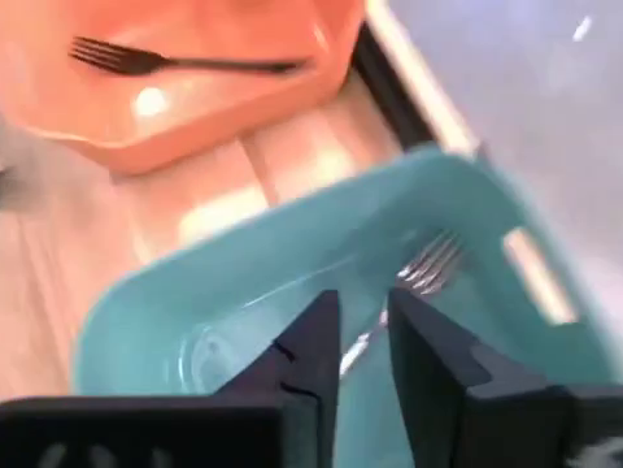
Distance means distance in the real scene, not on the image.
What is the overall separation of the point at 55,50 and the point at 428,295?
0.283 meters

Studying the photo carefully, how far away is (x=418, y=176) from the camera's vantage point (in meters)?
0.200

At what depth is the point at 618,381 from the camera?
162mm

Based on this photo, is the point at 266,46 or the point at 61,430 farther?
the point at 266,46

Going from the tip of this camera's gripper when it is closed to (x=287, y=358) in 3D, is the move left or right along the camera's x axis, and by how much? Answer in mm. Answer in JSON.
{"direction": "left", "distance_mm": 18}

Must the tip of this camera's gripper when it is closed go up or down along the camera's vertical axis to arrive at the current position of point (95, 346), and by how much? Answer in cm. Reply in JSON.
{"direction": "down", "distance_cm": 2.9}

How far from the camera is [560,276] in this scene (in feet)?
0.584

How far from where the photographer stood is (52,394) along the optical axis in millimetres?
247

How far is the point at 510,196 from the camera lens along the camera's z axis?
183 millimetres

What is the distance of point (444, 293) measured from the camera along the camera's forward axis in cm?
24.6

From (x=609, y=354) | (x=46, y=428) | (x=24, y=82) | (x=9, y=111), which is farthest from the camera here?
(x=24, y=82)

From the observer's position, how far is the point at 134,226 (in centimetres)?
27.5

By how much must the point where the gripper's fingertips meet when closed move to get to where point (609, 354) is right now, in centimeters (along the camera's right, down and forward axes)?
(10.6, 3.0, 5.5)

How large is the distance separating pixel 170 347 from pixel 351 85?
0.207m

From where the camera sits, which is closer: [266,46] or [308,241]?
[308,241]

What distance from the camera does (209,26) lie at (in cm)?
31.3

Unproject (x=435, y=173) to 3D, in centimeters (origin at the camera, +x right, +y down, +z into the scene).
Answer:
(5.9, -2.9, 19.8)

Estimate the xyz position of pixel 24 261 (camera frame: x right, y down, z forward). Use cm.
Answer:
(-18.3, 1.8, 27.2)

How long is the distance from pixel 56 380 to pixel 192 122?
17.1 centimetres

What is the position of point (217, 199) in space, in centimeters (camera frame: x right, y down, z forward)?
(-6.1, -2.3, 27.8)

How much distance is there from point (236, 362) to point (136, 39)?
0.242m

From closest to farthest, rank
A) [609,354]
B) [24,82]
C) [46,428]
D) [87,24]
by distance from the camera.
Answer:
[46,428]
[609,354]
[24,82]
[87,24]

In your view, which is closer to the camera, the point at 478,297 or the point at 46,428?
the point at 46,428

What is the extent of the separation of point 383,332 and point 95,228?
19.5cm

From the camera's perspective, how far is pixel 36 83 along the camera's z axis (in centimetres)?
24.0

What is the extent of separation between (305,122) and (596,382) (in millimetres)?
221

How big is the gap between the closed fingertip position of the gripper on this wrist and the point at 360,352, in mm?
141
